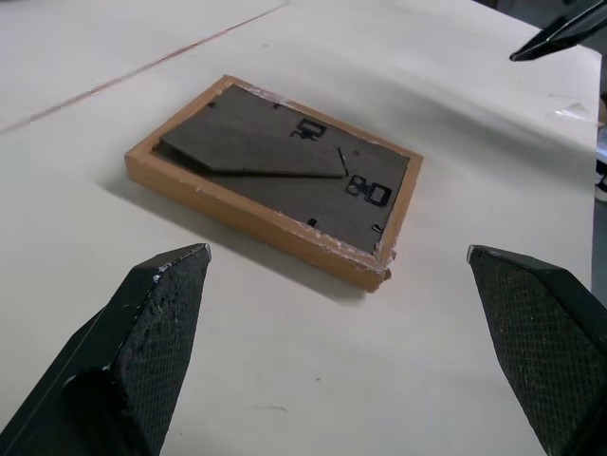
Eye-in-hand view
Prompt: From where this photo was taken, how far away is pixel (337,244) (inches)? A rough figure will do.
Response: 8 in

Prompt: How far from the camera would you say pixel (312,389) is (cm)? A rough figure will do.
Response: 16 cm

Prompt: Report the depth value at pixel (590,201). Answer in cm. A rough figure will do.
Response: 32 cm

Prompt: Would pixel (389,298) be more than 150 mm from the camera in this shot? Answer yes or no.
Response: yes

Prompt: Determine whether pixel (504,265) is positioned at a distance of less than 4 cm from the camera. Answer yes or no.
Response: no

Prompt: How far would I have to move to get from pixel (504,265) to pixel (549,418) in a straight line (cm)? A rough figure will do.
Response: 3 cm

